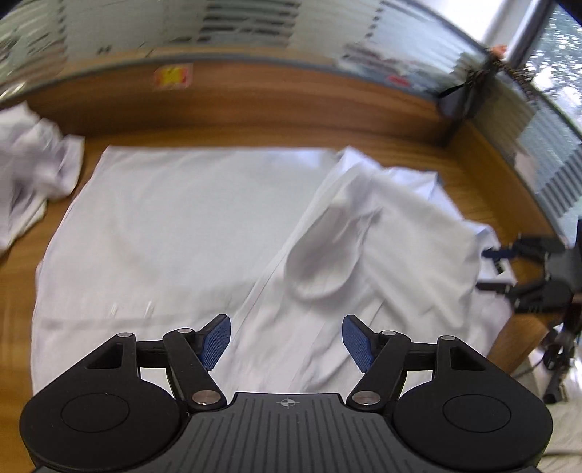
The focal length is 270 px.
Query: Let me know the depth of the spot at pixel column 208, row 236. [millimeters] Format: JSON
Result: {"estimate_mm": 315}
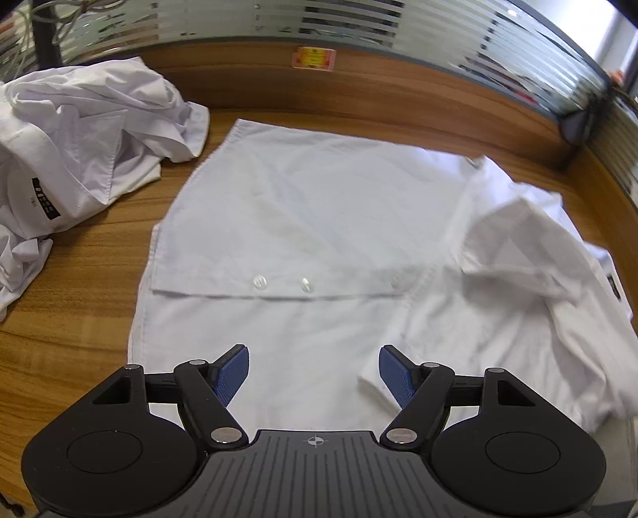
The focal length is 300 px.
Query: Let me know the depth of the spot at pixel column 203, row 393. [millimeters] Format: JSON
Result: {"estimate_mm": 76}
